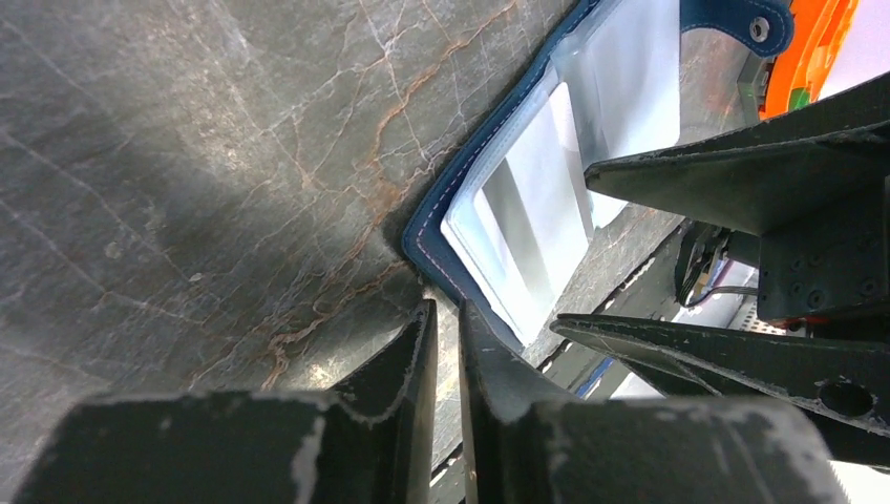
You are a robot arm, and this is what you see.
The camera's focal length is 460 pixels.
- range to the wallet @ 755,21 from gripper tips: 160 mm
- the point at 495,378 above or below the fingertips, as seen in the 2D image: below
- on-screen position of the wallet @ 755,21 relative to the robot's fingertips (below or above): above
